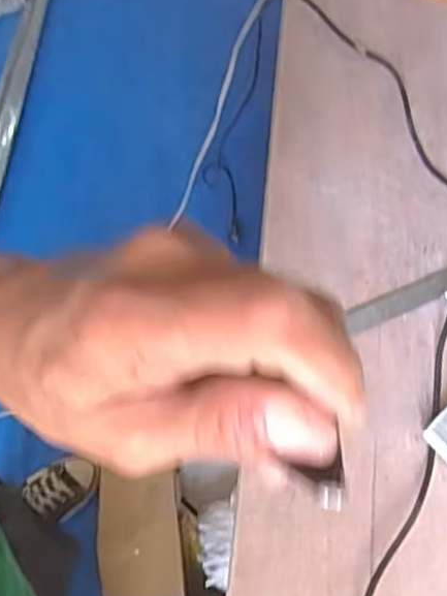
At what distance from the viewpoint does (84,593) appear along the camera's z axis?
1.239 metres

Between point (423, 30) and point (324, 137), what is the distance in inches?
9.87

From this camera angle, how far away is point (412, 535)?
26.03 inches

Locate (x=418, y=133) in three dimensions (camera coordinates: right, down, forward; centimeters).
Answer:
(24.2, -20.0, 88.1)

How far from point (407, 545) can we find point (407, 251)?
327 mm

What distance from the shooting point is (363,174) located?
0.853 meters

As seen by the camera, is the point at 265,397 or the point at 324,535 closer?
the point at 265,397

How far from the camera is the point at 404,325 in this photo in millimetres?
766

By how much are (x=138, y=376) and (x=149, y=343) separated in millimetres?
13

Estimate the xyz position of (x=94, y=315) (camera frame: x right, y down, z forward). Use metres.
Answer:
(-0.036, 0.006, 0.199)

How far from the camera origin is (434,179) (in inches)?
33.13

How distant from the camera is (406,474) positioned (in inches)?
27.13

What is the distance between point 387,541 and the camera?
2.164 ft

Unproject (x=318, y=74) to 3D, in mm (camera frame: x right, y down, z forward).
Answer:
(125, -287, 941)

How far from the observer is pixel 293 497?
0.678 metres

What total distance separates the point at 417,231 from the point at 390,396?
0.202 metres

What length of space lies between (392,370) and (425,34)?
517 mm

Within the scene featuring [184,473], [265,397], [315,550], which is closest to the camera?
[265,397]

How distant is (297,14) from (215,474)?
76.5 centimetres

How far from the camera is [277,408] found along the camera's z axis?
0.189m

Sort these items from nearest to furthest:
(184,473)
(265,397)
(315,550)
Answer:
(265,397)
(315,550)
(184,473)

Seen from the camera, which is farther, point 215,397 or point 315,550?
point 315,550
